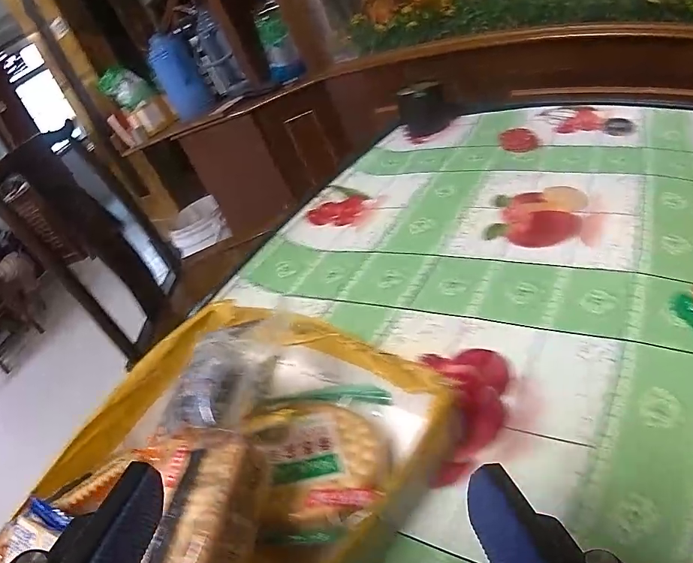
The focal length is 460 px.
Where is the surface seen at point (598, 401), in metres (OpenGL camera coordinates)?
(0.122, -0.053, -0.192)

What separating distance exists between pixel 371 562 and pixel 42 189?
94.4cm

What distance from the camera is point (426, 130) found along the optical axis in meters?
0.529

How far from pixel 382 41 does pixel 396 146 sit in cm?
85.3

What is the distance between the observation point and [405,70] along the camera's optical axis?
118.5 centimetres

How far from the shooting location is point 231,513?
14.2 centimetres

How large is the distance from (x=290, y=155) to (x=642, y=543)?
4.712 feet

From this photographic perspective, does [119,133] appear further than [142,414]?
Yes

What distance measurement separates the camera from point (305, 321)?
257mm

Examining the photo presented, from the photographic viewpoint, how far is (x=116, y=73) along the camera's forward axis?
1614mm

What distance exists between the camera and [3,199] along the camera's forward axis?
2.215 feet

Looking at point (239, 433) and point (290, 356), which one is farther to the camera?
point (290, 356)

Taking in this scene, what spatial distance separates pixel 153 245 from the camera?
44.05 inches

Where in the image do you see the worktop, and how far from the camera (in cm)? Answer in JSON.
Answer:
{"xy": [639, 427], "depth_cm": 17.3}

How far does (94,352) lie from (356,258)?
2.147 meters

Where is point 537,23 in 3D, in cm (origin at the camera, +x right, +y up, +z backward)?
(48.1, 65.5, -95.4)

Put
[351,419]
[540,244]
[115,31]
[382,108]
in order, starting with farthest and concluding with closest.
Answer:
[115,31] > [382,108] > [540,244] > [351,419]

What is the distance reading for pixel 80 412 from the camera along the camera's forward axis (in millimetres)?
1692
